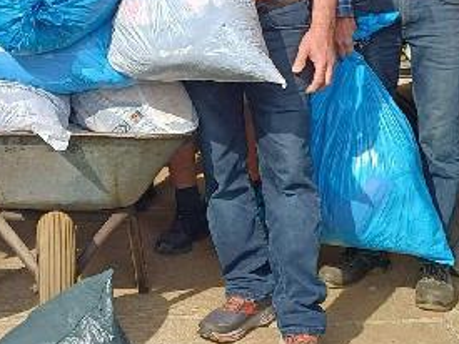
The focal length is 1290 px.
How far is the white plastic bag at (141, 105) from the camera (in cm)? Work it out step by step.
Opposite edges: (71, 108), (194, 109)
True size ≈ 35.5 cm
Size in the image = sqrt((194 - 71)^2 + (109 - 108)^2) = 123 px
Depth = focal length * true size / size in the image = 1290 * 35.5 / 123 = 372.3 cm
